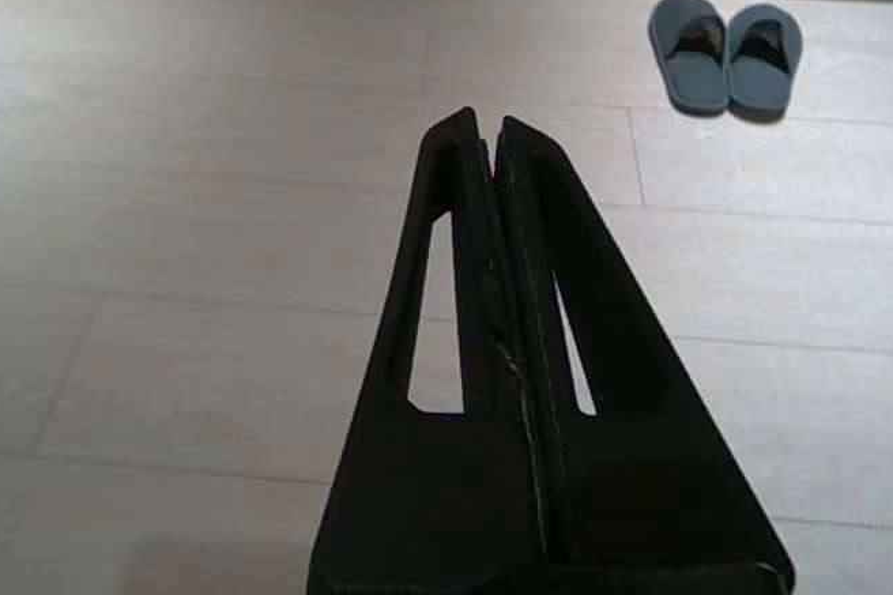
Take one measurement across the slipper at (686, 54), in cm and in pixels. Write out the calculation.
Physical span ≈ 9.6 cm
Endpoints: (657, 55), (723, 53)
Apparent span = √((723 - 657)² + (55 - 53)²) = 66 px
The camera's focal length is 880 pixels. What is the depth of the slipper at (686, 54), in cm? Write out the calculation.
Distance from the camera = focal length · physical span / apparent span = 880 · 9.6 / 66 = 128.0 cm
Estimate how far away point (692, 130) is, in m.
1.176
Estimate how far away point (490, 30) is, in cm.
133.9
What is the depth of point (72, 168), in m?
1.089
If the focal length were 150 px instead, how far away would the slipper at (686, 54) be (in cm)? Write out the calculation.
Distance from the camera = focal length · physical span / apparent span = 150 · 9.6 / 66 = 21.8 cm
